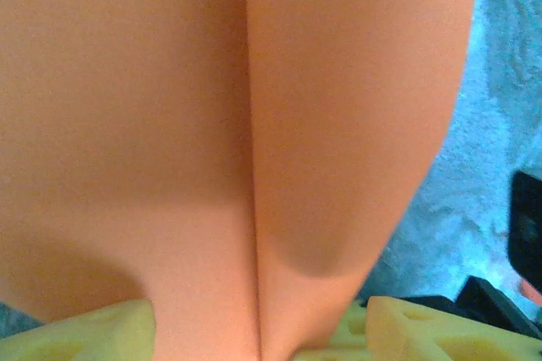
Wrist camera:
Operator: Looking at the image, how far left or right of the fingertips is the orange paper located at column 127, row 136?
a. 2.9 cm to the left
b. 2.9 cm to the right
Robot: a.
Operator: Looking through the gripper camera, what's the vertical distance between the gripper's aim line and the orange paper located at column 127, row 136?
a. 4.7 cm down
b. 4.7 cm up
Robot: b.
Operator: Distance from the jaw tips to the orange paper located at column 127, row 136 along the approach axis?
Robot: 0.5 cm
